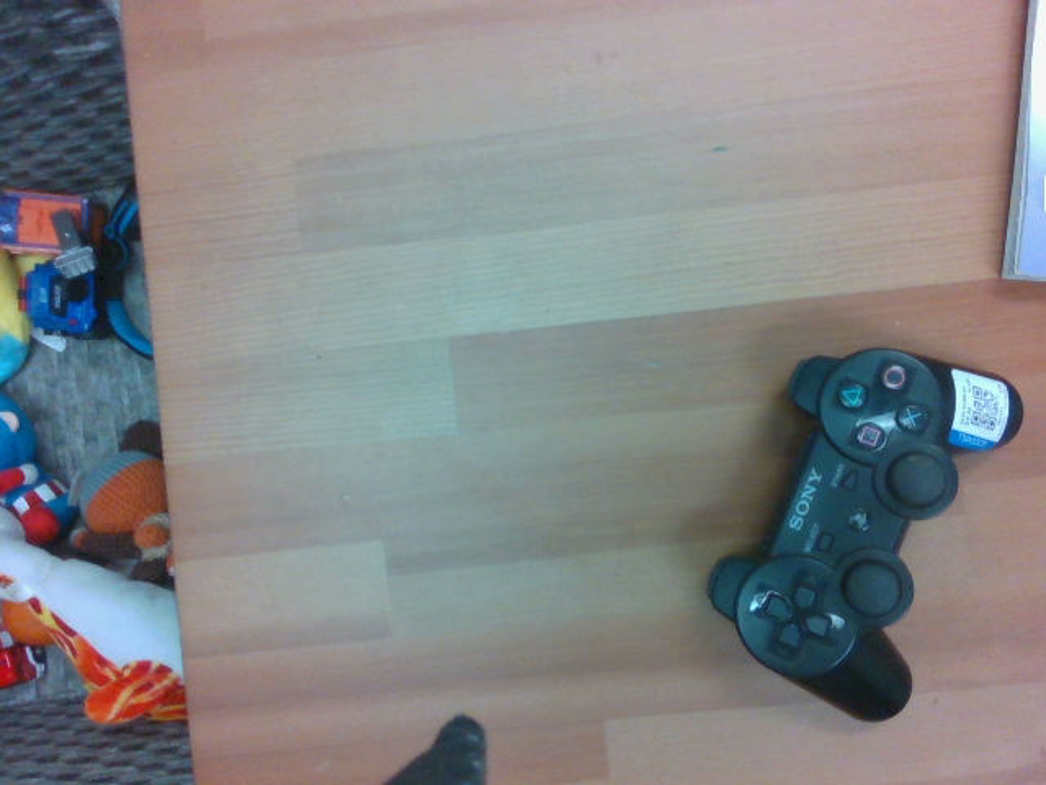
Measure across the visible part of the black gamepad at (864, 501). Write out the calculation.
Real span ≈ 13.4 cm
Edge pixels: (792, 680), (923, 359)
Apparent span = √((923 − 792)² + (680 − 359)²) = 347 px
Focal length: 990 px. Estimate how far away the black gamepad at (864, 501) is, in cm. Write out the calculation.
Depth = focal length × real span / apparent span = 990 × 13.4 / 347 = 38.2 cm
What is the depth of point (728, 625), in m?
0.434
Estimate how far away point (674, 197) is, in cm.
43.9
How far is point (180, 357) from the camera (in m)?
0.450
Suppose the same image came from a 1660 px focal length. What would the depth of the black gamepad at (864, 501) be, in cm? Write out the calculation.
Depth = focal length × real span / apparent span = 1660 × 13.4 / 347 = 64.1 cm
